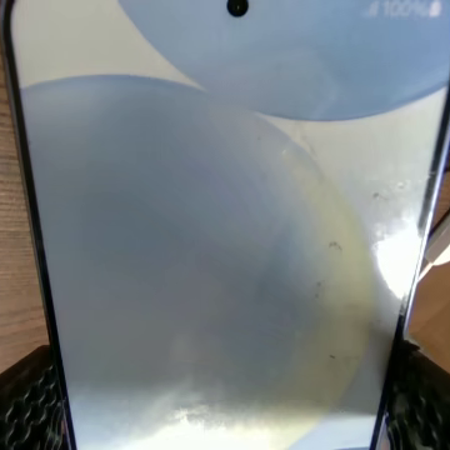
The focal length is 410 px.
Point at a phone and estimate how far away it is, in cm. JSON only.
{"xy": [231, 124], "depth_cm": 6.2}
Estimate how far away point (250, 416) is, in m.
0.094
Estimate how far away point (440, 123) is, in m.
0.062
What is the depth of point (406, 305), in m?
0.078
